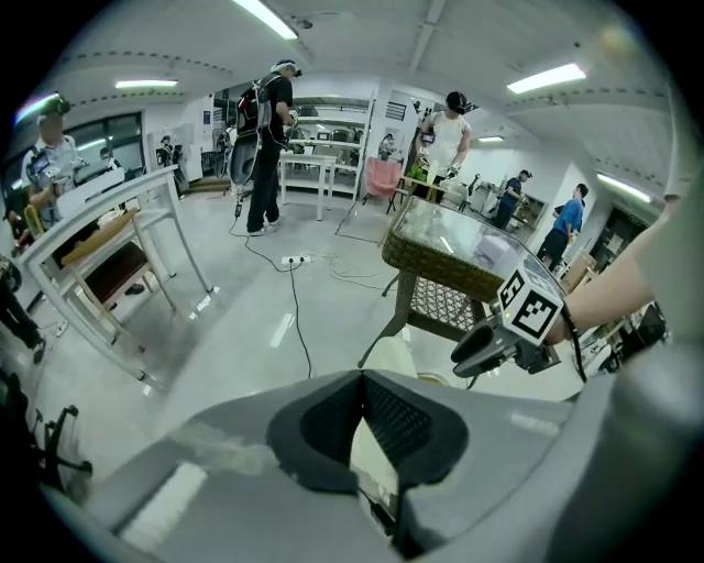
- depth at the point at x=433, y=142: 120.2cm
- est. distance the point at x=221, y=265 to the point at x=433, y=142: 219.6cm
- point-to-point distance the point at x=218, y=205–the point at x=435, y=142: 317.6cm
